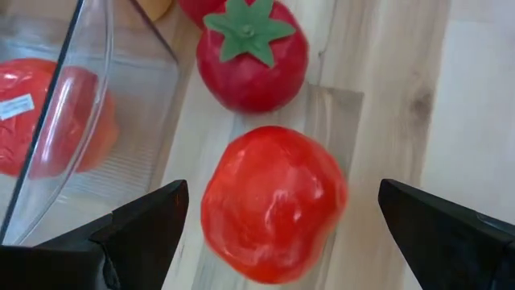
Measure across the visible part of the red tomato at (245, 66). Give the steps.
Actual size ≈ 6.1 cm
Edges: (205, 83), (307, 42)
Apparent size = √((307 - 205)² + (83 - 42)²) = 110 px
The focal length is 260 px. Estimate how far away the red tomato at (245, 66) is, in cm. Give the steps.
Distance = focal length × actual size / apparent size = 260 × 6.1 / 110 = 14.4 cm
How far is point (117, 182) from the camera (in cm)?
20.5
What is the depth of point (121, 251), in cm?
6.5
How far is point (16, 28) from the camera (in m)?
0.24
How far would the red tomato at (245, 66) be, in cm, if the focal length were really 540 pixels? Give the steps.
Distance = focal length × actual size / apparent size = 540 × 6.1 / 110 = 29.9 cm
